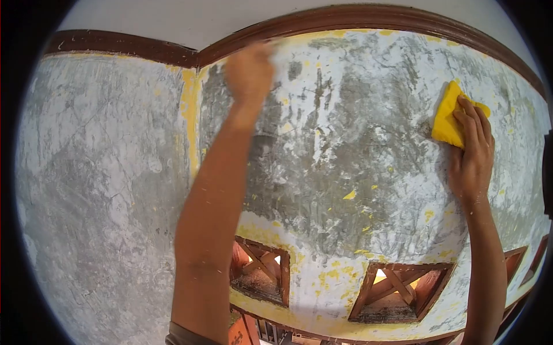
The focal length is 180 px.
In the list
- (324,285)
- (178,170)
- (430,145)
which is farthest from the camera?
(178,170)

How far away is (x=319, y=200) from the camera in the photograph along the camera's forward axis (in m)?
0.285

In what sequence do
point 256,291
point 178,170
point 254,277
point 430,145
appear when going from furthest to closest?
point 254,277 > point 256,291 > point 178,170 > point 430,145

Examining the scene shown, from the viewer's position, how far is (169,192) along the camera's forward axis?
327 millimetres

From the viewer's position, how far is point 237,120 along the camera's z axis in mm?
234

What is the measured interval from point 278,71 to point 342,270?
0.381 m

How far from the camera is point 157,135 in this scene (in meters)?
0.287

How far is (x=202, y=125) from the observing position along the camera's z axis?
369 mm

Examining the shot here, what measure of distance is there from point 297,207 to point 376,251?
163 mm

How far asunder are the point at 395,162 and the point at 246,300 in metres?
0.523

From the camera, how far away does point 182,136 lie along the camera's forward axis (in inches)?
13.83

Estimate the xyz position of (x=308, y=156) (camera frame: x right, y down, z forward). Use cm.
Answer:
(3.5, -2.7, 28.0)

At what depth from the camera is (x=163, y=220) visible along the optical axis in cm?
31.0

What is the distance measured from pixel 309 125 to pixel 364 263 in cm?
25.9

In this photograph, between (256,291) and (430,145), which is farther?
(256,291)

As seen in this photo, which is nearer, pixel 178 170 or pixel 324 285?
pixel 324 285

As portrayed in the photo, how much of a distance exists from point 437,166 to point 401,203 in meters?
0.083

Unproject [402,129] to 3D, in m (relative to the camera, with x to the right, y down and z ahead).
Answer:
(0.171, -0.066, 0.215)

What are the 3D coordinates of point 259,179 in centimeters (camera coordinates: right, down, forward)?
(-4.9, 1.0, 32.4)

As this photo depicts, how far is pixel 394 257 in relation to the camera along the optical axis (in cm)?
24.2

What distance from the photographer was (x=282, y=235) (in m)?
0.325

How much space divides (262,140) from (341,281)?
1.028 ft
